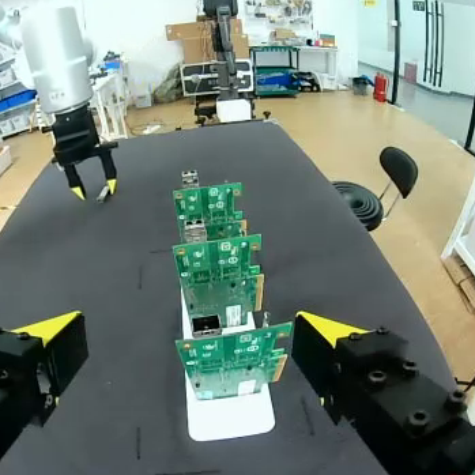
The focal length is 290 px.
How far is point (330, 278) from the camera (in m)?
0.34
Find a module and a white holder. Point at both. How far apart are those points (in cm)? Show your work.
Module: pixel (222, 286), depth: about 23.4 cm
White holder: pixel (215, 419), depth: about 21.6 cm
Difference across the image: about 12.9 cm
Depth difference = 23.4 - 21.6 = 1.8 cm
Total distance = sqrt(difference across the image^2 + depth difference^2) = sqrt(12.9^2 + 1.8^2) = 13.0 cm
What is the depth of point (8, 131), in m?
3.80
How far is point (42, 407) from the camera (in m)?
0.06
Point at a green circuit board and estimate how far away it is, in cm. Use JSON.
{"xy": [225, 365], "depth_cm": 16.8}
